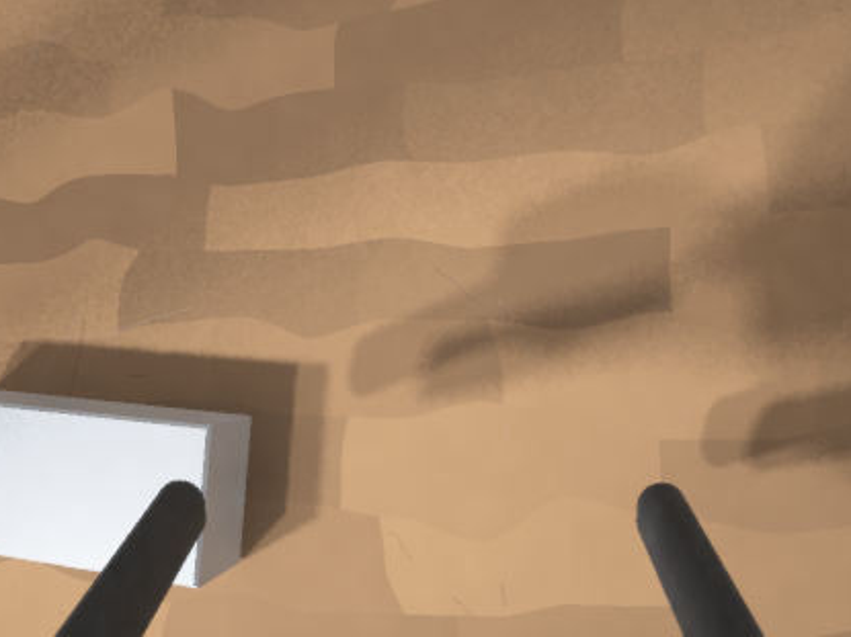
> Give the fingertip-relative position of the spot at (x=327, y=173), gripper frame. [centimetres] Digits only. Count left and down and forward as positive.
+2.9, -6.9, +6.6
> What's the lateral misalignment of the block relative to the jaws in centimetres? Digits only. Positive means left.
+9.5
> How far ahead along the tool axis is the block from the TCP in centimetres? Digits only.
2.9
